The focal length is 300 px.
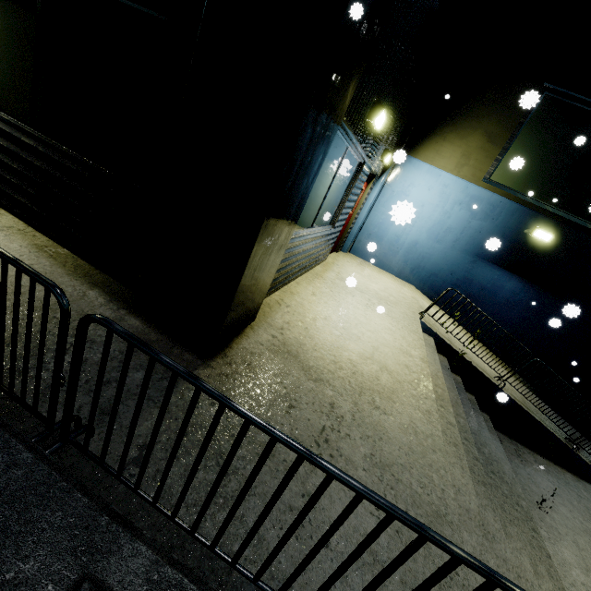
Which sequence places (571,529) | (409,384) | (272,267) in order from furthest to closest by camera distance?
(571,529) > (409,384) > (272,267)

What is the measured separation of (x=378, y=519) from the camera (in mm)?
2088

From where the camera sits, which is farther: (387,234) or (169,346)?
(387,234)

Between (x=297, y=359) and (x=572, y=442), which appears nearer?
(x=297, y=359)

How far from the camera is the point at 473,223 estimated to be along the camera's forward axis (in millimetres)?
9141

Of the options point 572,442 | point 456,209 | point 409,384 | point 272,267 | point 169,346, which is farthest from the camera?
point 456,209

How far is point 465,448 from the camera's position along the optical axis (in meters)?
4.18

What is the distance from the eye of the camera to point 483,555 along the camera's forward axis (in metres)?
2.49

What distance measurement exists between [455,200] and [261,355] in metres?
8.75

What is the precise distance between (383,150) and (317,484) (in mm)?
7569

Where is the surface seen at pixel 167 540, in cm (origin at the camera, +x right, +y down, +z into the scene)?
(-65, 125, 150)

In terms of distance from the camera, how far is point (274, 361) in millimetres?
3180

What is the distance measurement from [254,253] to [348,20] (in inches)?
67.1

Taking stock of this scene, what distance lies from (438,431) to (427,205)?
7.96m

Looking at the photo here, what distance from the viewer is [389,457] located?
2.65 m

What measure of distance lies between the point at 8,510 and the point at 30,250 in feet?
9.70

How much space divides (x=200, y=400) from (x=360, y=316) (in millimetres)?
3705

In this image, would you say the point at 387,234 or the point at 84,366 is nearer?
the point at 84,366

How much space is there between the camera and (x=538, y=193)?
8.55 m

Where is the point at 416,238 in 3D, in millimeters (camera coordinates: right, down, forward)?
(4010, -1875, 9758)

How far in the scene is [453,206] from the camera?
9195mm

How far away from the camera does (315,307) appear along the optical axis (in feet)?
16.2

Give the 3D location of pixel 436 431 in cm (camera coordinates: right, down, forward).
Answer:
(157, 152, 330)
